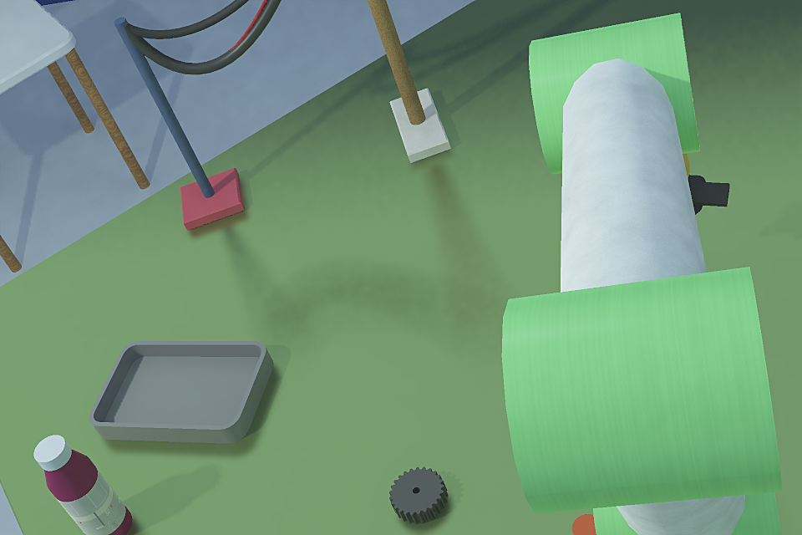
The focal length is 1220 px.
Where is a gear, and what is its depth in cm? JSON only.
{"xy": [418, 495], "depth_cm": 107.6}
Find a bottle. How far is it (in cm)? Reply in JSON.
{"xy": [82, 489], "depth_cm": 110.1}
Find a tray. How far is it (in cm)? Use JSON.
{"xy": [183, 391], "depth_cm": 126.9}
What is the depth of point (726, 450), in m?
0.518
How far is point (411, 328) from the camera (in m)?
1.244
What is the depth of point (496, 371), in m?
1.172
